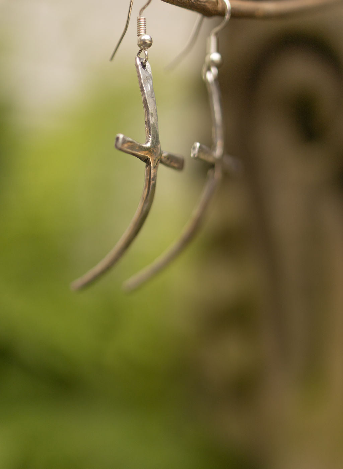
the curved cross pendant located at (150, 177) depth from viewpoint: 4.7 inches
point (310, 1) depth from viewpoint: 6.0 inches
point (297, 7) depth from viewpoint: 5.9 inches
